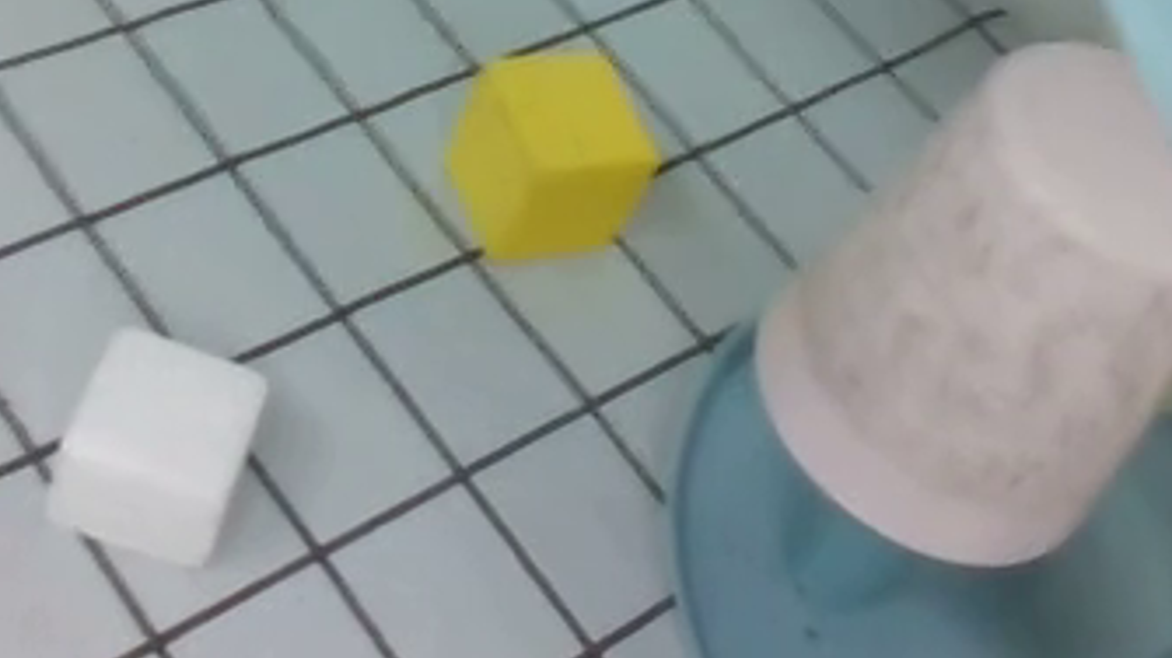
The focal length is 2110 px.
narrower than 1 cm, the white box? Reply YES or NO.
NO
